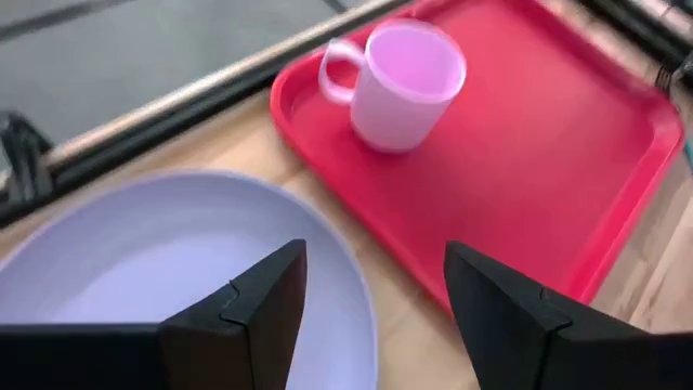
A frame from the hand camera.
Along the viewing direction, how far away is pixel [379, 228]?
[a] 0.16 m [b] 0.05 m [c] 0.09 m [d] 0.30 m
d

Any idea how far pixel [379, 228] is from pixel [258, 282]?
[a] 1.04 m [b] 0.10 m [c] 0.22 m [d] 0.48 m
c

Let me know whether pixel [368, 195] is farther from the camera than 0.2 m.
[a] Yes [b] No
a

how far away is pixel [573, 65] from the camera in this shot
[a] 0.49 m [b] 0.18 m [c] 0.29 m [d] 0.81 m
a

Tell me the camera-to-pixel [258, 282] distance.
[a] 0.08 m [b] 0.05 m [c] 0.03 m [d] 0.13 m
a

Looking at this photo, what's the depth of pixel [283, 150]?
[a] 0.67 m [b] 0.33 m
b

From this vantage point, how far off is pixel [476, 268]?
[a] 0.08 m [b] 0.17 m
a

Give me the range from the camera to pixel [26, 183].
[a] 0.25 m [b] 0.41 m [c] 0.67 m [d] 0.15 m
a

